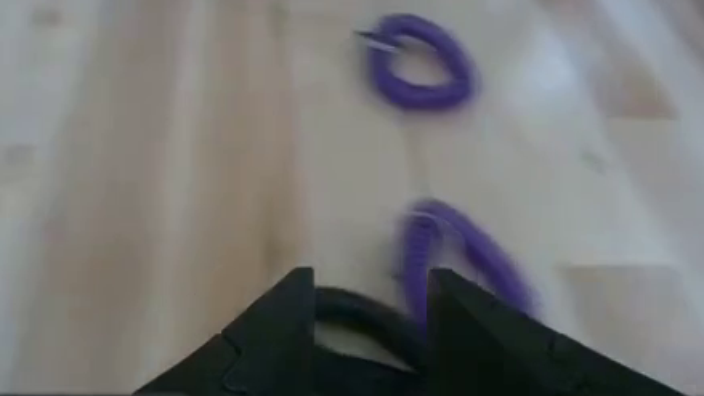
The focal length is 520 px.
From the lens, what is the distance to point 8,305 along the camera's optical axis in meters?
0.139

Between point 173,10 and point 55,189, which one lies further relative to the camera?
point 173,10

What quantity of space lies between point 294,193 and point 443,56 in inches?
4.00

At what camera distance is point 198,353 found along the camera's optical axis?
0.221 feet

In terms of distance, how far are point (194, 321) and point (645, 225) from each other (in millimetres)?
166

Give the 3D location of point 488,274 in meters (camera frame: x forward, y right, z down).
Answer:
(0.168, 0.043, 0.025)

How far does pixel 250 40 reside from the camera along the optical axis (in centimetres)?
22.3

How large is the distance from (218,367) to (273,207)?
113 millimetres

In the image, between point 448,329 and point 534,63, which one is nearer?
point 448,329

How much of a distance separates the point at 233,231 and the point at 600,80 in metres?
0.189

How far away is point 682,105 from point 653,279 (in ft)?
0.358

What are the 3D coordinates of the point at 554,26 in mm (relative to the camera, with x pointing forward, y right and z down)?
(271, 103, -88)

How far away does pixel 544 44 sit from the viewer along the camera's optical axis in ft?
0.855

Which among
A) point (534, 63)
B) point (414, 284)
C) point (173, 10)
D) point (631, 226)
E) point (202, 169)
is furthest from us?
point (534, 63)

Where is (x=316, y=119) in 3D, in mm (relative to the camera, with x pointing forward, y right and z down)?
(202, -14, -30)

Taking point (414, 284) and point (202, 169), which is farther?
point (202, 169)

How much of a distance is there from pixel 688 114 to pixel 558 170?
0.288 ft

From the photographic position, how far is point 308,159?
0.189 metres

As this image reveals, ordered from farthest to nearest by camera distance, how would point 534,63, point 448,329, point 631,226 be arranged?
point 534,63 → point 631,226 → point 448,329

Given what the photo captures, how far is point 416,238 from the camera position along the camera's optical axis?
169 millimetres

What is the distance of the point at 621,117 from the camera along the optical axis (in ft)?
0.775

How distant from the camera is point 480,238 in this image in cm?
17.3

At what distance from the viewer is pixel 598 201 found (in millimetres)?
203
